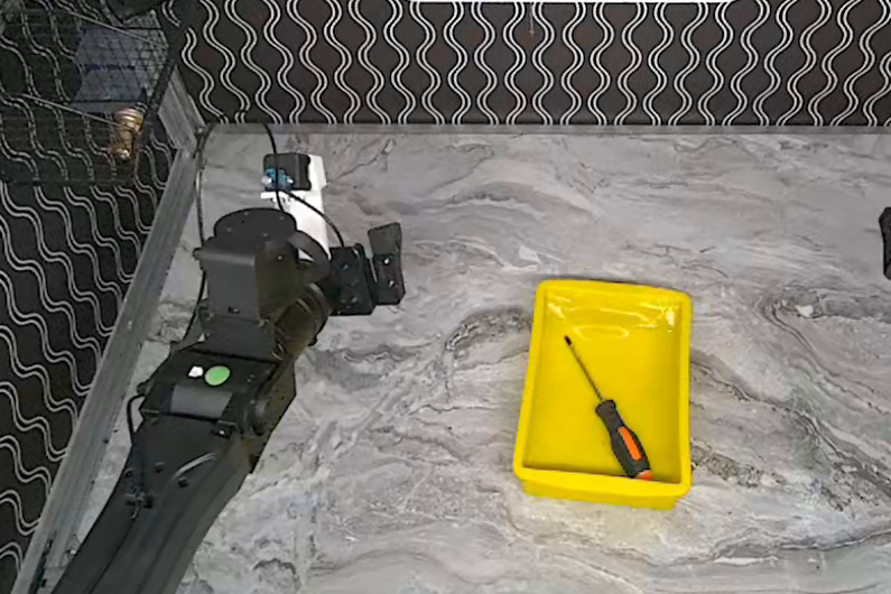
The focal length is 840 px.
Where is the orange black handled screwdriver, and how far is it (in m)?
(629, 446), 0.895 m
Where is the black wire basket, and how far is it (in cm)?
(64, 79), 95.4 cm
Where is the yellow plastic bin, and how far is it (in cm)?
(636, 344), 100.7 cm
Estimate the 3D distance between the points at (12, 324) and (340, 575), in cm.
42.6
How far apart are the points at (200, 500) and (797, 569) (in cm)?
58.6
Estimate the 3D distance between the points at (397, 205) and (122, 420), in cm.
42.0
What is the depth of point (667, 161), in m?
1.201
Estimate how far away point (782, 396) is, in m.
0.968
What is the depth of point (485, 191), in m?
1.157
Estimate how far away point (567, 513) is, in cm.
88.4
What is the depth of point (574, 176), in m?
1.178
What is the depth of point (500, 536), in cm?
87.0
